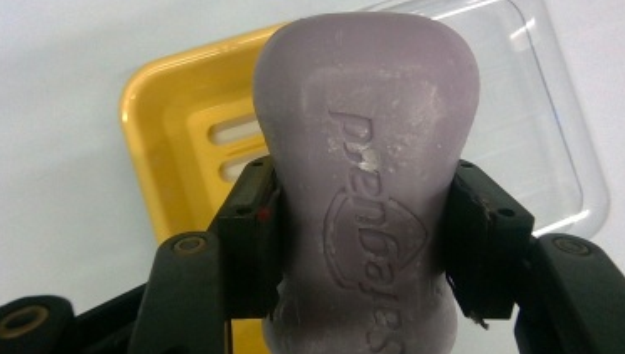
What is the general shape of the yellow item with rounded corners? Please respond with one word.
Rectangular
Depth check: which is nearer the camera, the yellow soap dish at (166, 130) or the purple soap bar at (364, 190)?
The purple soap bar.
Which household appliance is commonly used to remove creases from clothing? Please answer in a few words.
A clothes iron
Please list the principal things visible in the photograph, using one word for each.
Soap, dish, lid, gripper
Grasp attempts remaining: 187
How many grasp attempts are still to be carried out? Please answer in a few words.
187 grasp attempts
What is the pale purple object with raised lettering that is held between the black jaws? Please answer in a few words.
A bar of soap
